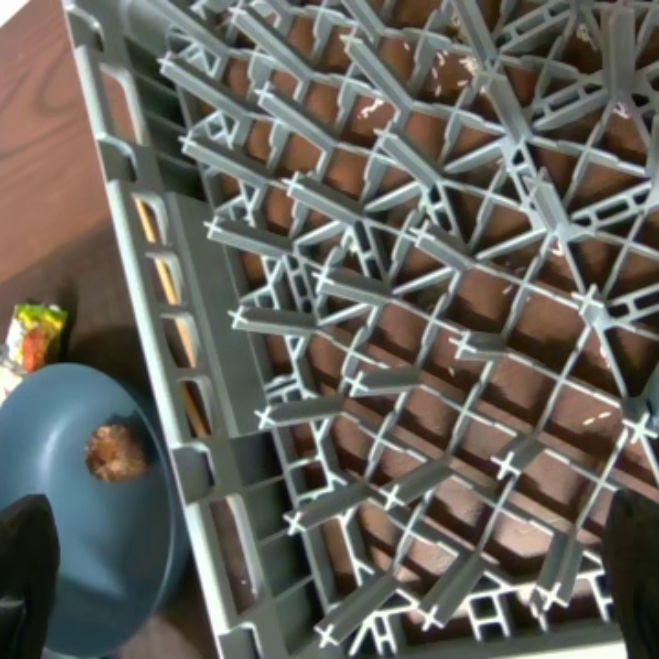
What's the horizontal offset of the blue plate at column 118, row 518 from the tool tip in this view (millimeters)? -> 167mm to the left
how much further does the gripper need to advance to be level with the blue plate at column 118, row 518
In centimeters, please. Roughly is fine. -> around 28cm
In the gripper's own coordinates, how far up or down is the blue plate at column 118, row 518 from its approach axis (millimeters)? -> 250mm down
